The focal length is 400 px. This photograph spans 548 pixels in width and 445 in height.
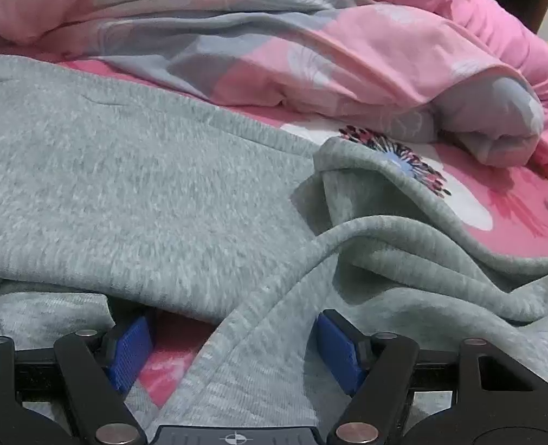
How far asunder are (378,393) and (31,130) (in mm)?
218

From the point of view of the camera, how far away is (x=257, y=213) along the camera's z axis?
0.223m

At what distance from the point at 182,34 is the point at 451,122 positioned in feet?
1.124

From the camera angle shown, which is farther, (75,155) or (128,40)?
(128,40)

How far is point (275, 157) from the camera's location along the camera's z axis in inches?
11.62

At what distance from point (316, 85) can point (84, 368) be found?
1.111 feet

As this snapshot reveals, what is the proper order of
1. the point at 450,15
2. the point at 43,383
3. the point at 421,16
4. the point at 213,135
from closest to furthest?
the point at 43,383 → the point at 213,135 → the point at 421,16 → the point at 450,15

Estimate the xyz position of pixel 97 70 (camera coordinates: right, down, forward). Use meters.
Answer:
(-0.158, -0.140, 0.325)

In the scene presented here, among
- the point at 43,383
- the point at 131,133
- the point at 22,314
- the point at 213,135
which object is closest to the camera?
the point at 43,383

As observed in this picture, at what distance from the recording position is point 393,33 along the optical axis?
385mm

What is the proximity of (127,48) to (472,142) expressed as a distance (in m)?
0.433

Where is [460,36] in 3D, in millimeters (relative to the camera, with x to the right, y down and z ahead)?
(223, -215, 403)

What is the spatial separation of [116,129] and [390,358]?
21.6 centimetres

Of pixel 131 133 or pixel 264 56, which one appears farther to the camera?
pixel 264 56

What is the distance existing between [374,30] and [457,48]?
0.102m

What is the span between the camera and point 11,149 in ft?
0.583

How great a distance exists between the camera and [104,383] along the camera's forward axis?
72 mm

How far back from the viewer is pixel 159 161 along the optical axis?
0.230m

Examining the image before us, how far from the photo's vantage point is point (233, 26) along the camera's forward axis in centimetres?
35.0

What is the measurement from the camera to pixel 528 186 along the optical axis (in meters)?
0.559

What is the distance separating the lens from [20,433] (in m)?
0.053

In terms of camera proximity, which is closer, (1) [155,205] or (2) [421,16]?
(1) [155,205]

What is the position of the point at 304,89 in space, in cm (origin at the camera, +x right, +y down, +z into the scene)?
(3.0, -12.5, 36.6)
